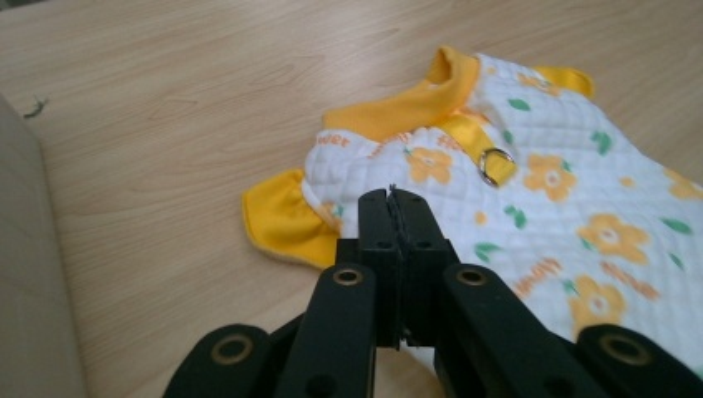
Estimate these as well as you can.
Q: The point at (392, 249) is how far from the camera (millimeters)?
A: 80 millimeters
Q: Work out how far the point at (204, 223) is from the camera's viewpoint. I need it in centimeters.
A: 18.7 centimeters
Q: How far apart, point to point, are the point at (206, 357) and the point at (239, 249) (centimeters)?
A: 12.7 centimeters
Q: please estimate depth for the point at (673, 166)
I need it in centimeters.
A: 21.8 centimeters
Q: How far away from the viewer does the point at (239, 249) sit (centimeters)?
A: 17.9 centimeters
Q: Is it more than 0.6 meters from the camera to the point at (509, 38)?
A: no
